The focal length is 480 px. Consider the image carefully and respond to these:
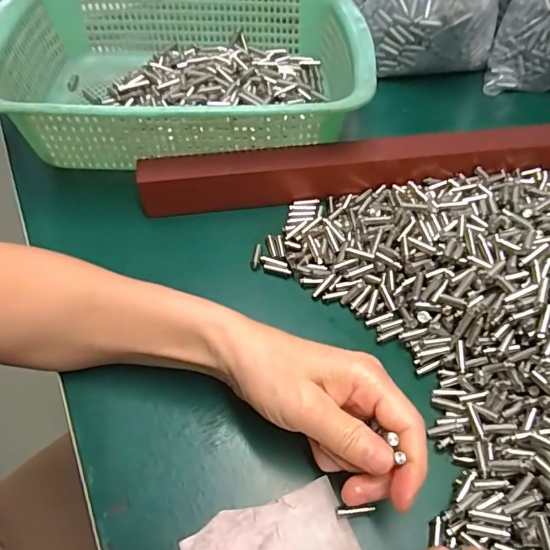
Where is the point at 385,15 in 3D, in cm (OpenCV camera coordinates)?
(10.9, -24.7, 46.8)

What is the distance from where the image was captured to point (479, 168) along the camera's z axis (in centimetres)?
38.9

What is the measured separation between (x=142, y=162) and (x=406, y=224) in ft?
0.666

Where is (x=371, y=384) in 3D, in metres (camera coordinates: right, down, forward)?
(0.049, 0.056, 0.232)

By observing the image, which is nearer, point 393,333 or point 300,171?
point 393,333

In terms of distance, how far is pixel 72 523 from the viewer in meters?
0.474

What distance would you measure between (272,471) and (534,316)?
180mm

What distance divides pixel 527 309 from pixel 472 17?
0.310 m

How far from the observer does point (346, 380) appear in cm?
23.6

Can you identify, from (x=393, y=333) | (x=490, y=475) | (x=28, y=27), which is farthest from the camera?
(x=28, y=27)

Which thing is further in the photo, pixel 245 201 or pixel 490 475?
pixel 245 201

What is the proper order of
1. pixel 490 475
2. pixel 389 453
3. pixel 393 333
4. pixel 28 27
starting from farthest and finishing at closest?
pixel 28 27
pixel 393 333
pixel 490 475
pixel 389 453

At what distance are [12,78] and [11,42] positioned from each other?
0.031 m

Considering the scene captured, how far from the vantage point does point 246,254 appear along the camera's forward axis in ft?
1.194

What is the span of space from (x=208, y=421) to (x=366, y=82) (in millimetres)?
269

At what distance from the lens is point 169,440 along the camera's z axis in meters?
0.284

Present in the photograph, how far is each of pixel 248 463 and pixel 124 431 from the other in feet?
0.251

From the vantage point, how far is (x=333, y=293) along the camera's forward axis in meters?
0.340

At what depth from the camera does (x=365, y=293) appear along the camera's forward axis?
33.2 cm

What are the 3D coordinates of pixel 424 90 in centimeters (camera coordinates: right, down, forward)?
(16.4, -19.6, 51.8)

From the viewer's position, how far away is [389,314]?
326 mm

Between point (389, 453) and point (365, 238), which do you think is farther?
point (365, 238)

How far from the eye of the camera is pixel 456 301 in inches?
11.78
